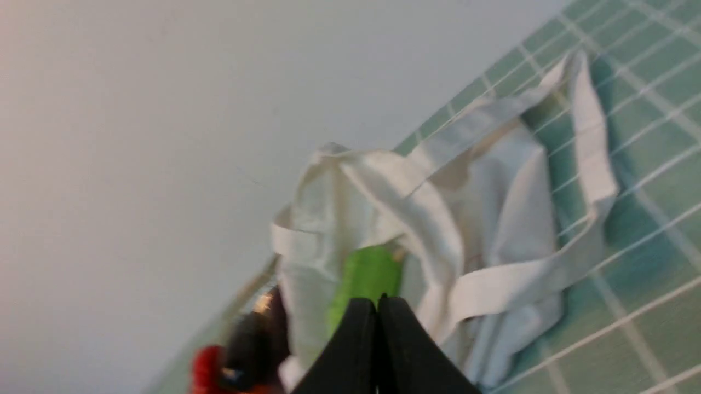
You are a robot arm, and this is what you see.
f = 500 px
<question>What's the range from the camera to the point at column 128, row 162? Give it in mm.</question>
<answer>561 millimeters</answer>
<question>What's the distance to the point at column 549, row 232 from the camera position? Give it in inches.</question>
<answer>13 inches</answer>
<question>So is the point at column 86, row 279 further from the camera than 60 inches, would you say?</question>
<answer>No</answer>
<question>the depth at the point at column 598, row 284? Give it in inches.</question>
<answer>12 inches</answer>
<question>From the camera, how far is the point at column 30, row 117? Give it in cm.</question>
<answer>52 centimeters</answer>
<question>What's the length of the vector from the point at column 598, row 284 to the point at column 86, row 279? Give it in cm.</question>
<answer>62 centimeters</answer>
